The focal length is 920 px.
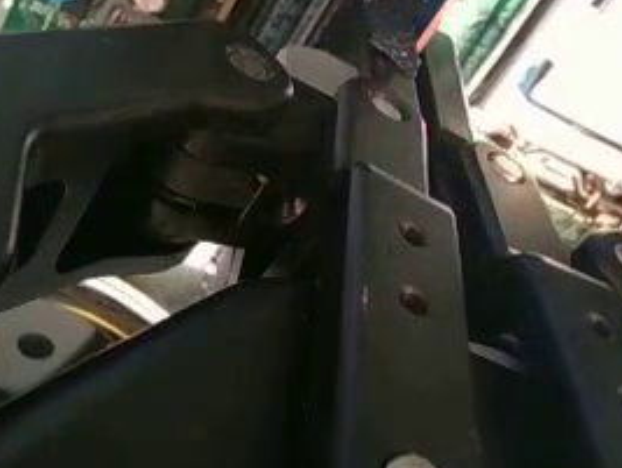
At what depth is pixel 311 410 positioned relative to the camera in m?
0.074

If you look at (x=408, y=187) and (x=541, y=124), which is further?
(x=541, y=124)

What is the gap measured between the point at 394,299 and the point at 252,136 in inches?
1.28

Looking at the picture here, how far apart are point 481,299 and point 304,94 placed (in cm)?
3.6

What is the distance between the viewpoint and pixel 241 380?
7.8 cm

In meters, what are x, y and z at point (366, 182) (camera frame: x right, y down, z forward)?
(0.006, -0.006, 0.099)

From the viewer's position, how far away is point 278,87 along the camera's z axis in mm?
112

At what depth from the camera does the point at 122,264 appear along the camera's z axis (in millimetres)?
107

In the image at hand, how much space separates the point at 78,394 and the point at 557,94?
147 mm

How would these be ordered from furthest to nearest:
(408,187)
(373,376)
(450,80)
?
1. (450,80)
2. (408,187)
3. (373,376)

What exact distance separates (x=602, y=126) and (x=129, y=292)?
120 mm

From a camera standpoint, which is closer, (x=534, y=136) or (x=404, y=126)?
(x=404, y=126)

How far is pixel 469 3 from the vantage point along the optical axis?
0.184m

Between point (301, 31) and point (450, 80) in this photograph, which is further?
point (301, 31)

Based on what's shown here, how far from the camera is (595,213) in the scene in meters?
0.213

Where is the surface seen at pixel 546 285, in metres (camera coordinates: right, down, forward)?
(0.025, 0.005, 0.096)

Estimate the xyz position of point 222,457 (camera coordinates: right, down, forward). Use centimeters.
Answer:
(-0.6, 1.6, 7.1)

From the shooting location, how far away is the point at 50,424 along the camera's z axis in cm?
6.7

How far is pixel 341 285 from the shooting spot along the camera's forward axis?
8.4cm

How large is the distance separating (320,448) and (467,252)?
49 millimetres

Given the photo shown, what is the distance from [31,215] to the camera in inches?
3.61

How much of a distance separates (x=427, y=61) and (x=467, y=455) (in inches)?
3.44

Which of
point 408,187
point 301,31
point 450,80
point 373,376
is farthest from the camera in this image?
point 301,31
